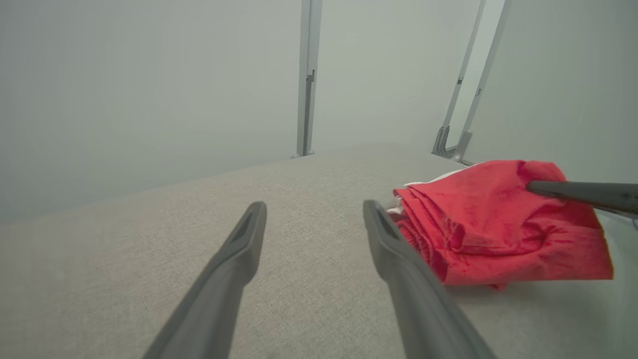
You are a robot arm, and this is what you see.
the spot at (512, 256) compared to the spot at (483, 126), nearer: the spot at (512, 256)
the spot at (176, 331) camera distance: 5.2 cm
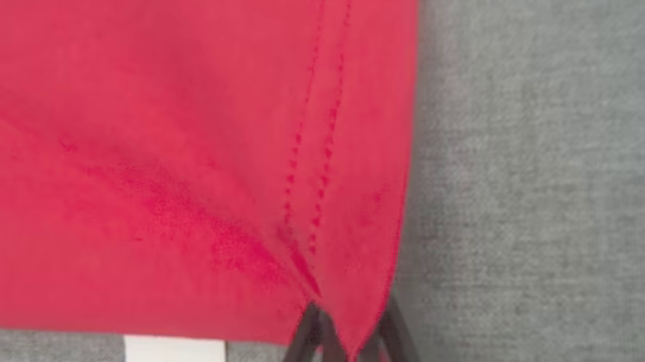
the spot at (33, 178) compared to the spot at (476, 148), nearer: the spot at (476, 148)
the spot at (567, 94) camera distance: 9.8 cm
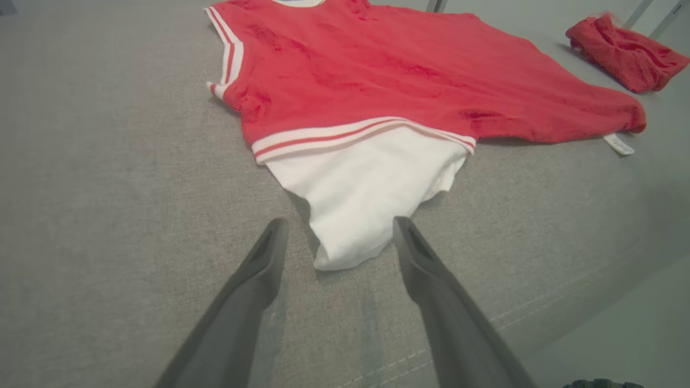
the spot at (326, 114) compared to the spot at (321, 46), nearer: the spot at (326, 114)
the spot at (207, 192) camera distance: 14.6 cm
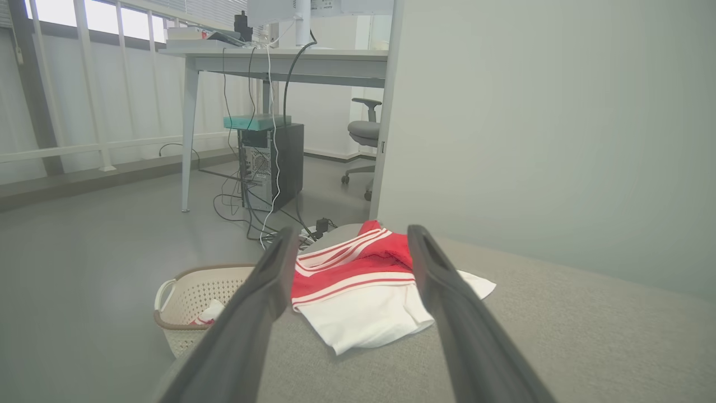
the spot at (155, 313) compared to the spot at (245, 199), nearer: the spot at (155, 313)
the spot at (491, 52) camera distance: 69.0 cm
